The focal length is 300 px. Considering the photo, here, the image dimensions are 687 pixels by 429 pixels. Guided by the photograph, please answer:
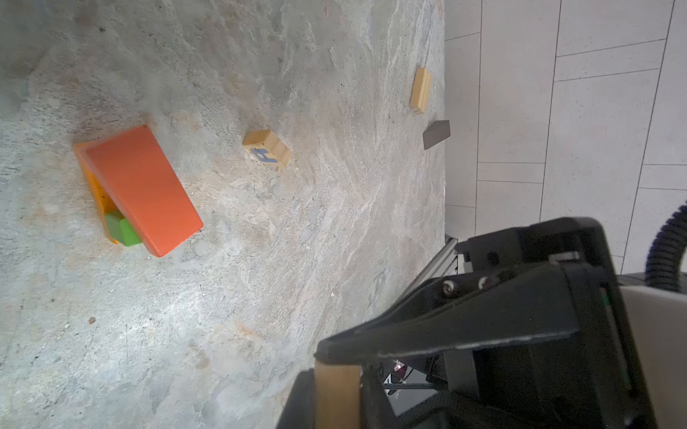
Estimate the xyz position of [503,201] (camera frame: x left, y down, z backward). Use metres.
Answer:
(-0.352, -0.027, -0.684)

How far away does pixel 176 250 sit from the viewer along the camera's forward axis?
0.226 meters

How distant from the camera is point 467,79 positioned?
0.641 meters

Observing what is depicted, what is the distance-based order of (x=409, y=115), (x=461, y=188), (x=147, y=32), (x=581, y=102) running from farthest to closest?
1. (x=461, y=188)
2. (x=581, y=102)
3. (x=409, y=115)
4. (x=147, y=32)

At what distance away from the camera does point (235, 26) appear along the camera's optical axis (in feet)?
0.796

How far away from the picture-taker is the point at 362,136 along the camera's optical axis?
39.9 cm

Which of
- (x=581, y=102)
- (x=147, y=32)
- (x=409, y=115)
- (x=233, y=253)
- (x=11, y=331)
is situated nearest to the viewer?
(x=11, y=331)

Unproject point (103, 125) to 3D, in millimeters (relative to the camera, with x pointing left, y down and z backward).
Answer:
(149, -52, -182)

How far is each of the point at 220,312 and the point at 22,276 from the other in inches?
5.20

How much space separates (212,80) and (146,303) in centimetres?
16.3

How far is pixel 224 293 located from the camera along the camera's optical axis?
0.264 m

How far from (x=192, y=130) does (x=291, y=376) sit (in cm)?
26.6

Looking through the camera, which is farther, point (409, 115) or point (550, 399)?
point (409, 115)

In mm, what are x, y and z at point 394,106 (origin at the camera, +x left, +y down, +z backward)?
(-75, -151, -455)

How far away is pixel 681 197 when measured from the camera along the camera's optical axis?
0.520 metres

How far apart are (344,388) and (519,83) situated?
66.7 centimetres

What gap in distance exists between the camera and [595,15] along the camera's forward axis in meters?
0.502

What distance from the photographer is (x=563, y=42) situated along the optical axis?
53.6 cm

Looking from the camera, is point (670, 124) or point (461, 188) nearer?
point (670, 124)

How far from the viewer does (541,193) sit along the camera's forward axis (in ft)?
2.085

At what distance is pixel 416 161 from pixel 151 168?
45.0cm

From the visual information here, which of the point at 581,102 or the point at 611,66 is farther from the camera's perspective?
the point at 581,102

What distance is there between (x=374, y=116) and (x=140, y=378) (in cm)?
36.4
